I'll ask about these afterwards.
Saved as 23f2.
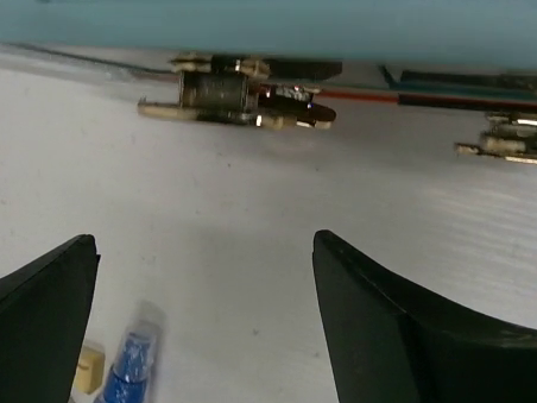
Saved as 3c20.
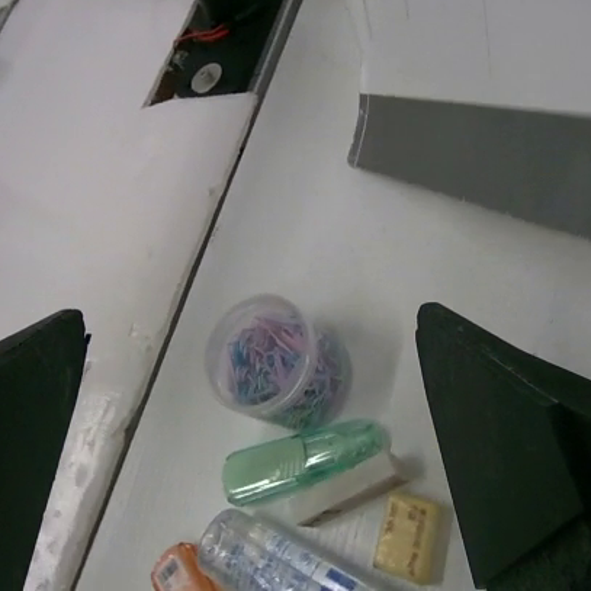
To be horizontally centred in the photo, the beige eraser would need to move left.
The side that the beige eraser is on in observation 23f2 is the left.
